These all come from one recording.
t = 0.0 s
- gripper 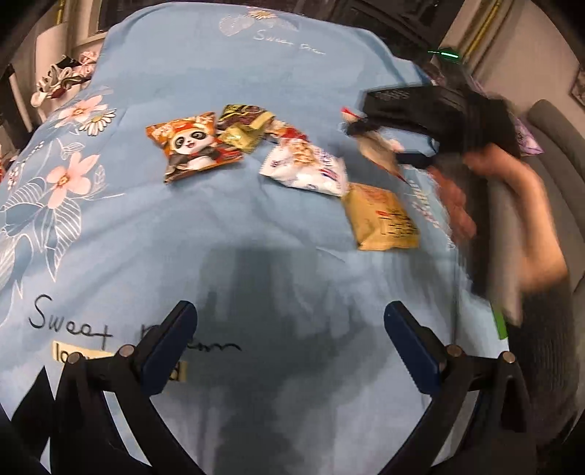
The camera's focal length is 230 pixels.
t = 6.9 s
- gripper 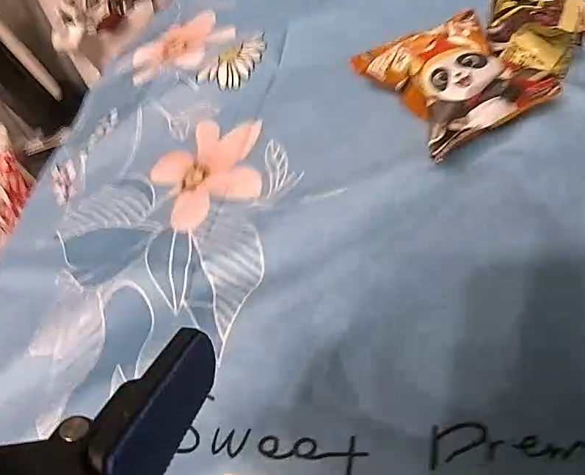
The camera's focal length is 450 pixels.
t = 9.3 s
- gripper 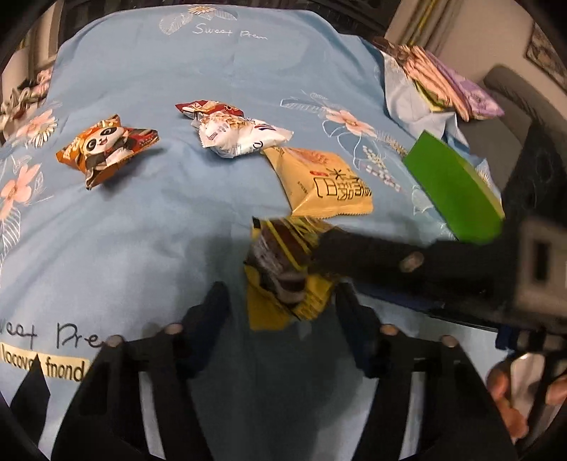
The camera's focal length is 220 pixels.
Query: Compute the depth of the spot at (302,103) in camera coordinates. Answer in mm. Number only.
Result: 341
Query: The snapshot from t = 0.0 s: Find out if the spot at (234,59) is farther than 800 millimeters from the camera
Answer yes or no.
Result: no
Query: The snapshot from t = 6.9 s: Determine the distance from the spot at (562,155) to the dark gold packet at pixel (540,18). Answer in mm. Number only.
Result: 72
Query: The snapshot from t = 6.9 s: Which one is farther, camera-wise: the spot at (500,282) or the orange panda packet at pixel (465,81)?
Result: orange panda packet at pixel (465,81)
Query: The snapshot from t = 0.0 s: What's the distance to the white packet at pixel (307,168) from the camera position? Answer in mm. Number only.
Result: 206
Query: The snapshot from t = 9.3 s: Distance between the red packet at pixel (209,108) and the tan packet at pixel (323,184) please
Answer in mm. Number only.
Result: 178
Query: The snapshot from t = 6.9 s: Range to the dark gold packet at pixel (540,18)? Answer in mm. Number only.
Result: 175
